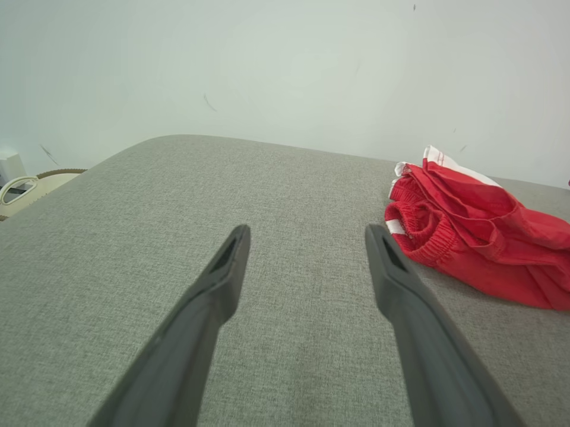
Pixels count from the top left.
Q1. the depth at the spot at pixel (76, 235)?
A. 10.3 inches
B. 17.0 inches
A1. A. 10.3 inches

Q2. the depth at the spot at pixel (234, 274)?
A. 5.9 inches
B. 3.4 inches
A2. B. 3.4 inches

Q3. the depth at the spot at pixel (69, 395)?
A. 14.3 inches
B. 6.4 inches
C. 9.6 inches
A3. B. 6.4 inches

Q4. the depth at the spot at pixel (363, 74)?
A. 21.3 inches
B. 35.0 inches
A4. A. 21.3 inches

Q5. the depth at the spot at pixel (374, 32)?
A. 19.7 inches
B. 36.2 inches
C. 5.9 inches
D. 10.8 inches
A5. A. 19.7 inches

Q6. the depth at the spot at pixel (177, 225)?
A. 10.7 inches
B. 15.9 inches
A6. A. 10.7 inches

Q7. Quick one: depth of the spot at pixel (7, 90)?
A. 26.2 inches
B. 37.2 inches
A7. A. 26.2 inches

